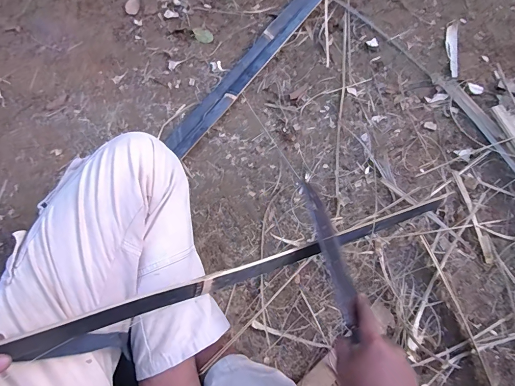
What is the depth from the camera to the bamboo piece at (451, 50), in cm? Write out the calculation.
Edges: (452, 23), (452, 77)
Actual size across the line of sight ≈ 13.6 cm
Apparent size = 77 - 23 = 54 px
Focal length ≈ 330 px
Depth = focal length × actual size / apparent size = 330 × 13.6 / 54 = 83.1 cm
